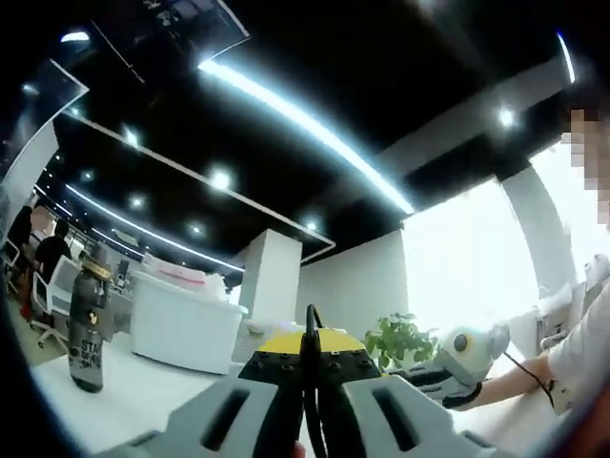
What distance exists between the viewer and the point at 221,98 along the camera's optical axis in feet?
5.773

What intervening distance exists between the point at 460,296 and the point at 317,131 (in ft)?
8.152

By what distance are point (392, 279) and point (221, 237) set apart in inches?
140.96

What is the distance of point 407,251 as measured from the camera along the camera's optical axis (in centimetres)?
282.6

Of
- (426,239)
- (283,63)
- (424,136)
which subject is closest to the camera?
(283,63)

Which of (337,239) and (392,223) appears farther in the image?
(337,239)

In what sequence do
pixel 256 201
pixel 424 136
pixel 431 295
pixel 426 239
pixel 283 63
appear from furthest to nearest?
pixel 256 201, pixel 426 239, pixel 431 295, pixel 424 136, pixel 283 63

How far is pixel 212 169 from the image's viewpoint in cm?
265.3

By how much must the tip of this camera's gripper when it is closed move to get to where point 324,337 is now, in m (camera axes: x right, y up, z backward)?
(0.009, -0.002, 0.033)

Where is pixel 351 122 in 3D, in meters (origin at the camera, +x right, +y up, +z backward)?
(0.436, 1.216, -1.964)

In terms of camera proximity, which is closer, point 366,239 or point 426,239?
point 426,239

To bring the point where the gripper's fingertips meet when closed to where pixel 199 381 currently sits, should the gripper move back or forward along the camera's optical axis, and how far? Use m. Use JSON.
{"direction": "forward", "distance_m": 0.271}

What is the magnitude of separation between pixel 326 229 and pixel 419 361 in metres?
3.055

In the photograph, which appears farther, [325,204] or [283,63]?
[325,204]

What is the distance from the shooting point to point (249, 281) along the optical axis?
314.0cm

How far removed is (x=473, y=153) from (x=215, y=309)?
310.6 cm

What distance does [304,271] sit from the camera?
476.3cm

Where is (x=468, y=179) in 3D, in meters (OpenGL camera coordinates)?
(2.352, 0.790, -2.267)

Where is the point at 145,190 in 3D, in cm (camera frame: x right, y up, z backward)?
(-336.5, 85.0, -295.5)

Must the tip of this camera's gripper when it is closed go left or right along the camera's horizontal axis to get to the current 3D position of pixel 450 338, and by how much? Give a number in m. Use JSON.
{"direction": "right", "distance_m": 0.178}

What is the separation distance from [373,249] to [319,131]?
2.331 meters

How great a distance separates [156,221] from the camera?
3.844 metres

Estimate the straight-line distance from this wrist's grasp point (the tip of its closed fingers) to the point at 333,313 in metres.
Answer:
3.658

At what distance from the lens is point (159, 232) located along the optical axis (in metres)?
4.171

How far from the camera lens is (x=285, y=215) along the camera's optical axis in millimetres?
3414

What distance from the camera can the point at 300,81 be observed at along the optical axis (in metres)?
1.610

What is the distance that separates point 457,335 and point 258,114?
2452mm
